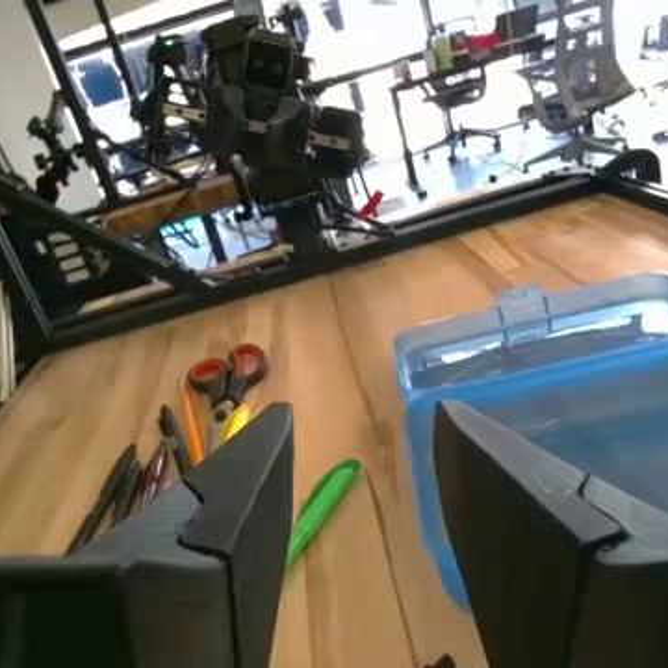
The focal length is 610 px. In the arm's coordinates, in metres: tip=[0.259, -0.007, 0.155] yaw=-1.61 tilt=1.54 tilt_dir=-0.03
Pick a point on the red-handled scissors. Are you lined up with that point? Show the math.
Red-handled scissors: pixel (221, 379)
Where the gripper would land if lowered straight down: below the image
Offset right in the image ≈ -0.148 m
Offset up in the image ≈ 0.386 m
Image right, in the arm's axes = (cos(yaw), sin(yaw)) = (cos(-1.61), sin(-1.61)) = (-0.039, -0.999)
Image up, in the arm's axes = (-sin(yaw), cos(yaw)) = (0.999, -0.039)
Move = offset right × image right + offset up × image up = -0.148 × (-0.039, -0.999) + 0.386 × (0.999, -0.039) = (0.391, 0.133) m
Goal = tip + move = (0.259, -0.007) + (0.391, 0.133) = (0.650, 0.126) m
Length of the move = √(0.391² + 0.133²) = 0.413 m
Lined up (within 0.02 m)? 0.413 ≥ 0.02, so no
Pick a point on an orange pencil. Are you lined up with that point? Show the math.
Orange pencil: pixel (188, 407)
Where the gripper would land if lowered straight down: below the image
Offset right in the image ≈ -0.174 m
Offset up in the image ≈ 0.354 m
Image right, in the arm's axes = (cos(yaw), sin(yaw)) = (cos(-1.61), sin(-1.61)) = (-0.039, -0.999)
Image up, in the arm's axes = (-sin(yaw), cos(yaw)) = (0.999, -0.039)
Move = offset right × image right + offset up × image up = -0.174 × (-0.039, -0.999) + 0.354 × (0.999, -0.039) = (0.360, 0.160) m
Goal = tip + move = (0.259, -0.007) + (0.360, 0.160) = (0.619, 0.153) m
Length of the move = √(0.360² + 0.160²) = 0.394 m
Lined up (within 0.02 m)? 0.394 ≥ 0.02, so no
